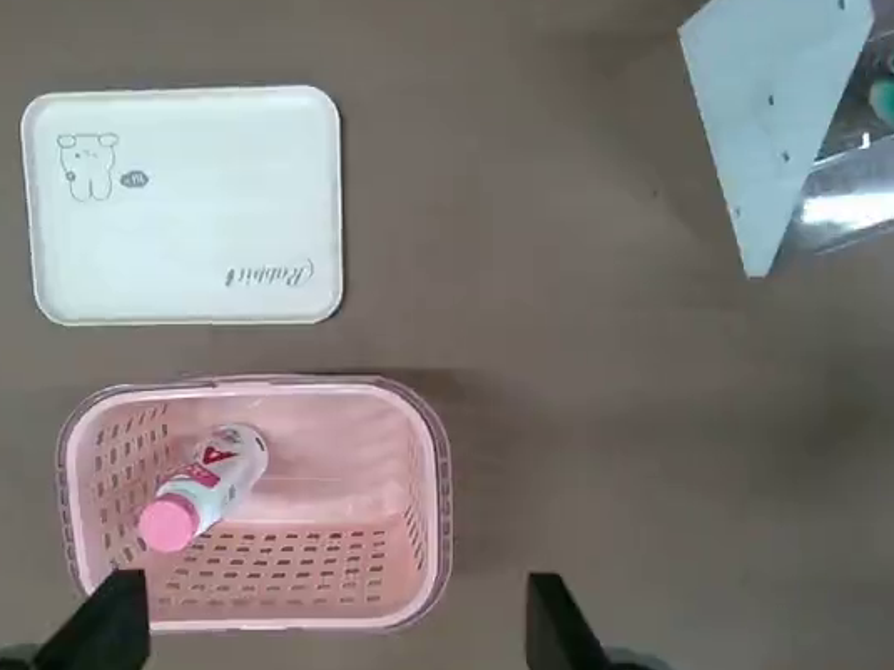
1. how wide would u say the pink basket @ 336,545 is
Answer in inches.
7.9 inches
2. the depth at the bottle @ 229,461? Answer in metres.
0.556 metres
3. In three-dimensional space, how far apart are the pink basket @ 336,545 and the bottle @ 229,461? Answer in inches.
5.7 inches
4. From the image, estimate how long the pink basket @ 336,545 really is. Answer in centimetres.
30.0 centimetres
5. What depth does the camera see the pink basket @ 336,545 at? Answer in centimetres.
62.6 centimetres
